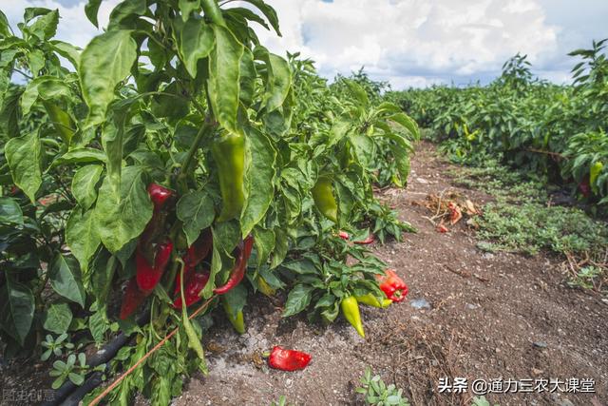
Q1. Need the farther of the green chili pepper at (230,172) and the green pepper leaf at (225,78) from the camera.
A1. green chili pepper

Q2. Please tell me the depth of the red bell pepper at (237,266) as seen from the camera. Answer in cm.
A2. 76.0

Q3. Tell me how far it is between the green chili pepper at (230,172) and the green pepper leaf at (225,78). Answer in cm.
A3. 15.5

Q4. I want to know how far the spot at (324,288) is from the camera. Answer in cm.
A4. 98.3

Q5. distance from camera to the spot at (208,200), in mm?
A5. 668

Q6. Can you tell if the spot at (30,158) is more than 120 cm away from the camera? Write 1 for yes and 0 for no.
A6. 0

